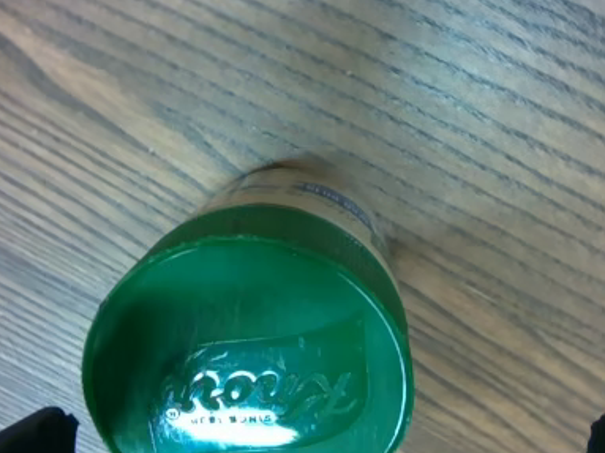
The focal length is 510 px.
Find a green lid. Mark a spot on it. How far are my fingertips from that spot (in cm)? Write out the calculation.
Where the fingertips would meet: at (343, 437), depth ≈ 9.5 cm
Green lid: at (248, 368), depth ≈ 9.7 cm
Forward = object depth − fingertip depth = 9.7 − 9.5 = 0.2 cm
Right of the fingertips ≈ -1.8 cm
Down from the fingertips ≈ -1.2 cm
Total distance = √(forward² + right² + down²) = √(0.2² + (-1.8)² + (-1.2)²) = 2.2 cm
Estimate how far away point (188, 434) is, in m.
0.10
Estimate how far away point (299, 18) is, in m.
0.16
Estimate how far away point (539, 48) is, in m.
0.16
